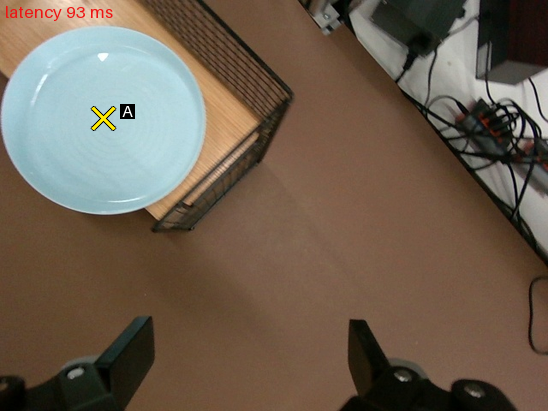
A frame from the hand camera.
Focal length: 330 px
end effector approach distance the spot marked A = 19 cm
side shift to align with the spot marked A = 16 cm left
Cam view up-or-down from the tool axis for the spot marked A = up
